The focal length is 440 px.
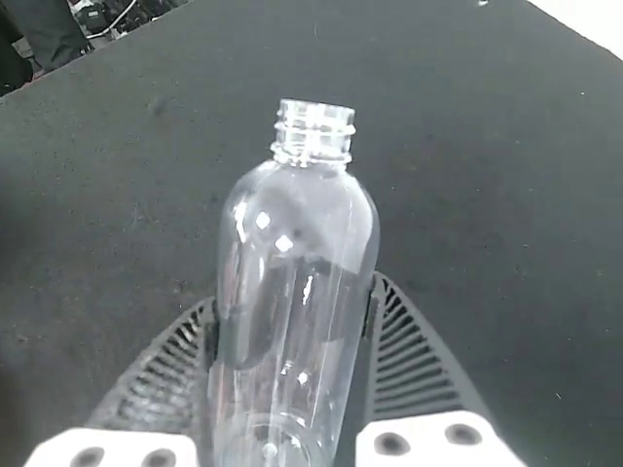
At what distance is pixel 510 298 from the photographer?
262 mm

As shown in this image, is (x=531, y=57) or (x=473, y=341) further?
(x=531, y=57)

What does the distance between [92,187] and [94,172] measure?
0.47 inches

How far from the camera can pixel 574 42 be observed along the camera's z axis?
32.5 centimetres

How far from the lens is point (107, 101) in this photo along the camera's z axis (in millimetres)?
350

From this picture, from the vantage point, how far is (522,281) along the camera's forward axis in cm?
26.4

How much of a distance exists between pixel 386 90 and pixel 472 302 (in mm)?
164

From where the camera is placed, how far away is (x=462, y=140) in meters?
0.304

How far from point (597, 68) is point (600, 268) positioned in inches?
5.94

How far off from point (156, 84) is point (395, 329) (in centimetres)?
31.5

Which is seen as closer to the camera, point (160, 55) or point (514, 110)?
point (514, 110)

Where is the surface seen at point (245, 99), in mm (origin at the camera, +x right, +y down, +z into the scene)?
(-46, -98, 338)

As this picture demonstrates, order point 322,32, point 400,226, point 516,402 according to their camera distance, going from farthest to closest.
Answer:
1. point 322,32
2. point 400,226
3. point 516,402

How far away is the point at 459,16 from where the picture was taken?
0.347m

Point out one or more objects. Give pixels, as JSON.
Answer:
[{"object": "uncapped bottle", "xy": [298, 242]}]

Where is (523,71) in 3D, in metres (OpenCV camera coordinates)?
(0.157, -0.113, 0.320)

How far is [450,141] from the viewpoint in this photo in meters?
0.305

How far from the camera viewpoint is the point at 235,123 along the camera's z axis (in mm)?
331
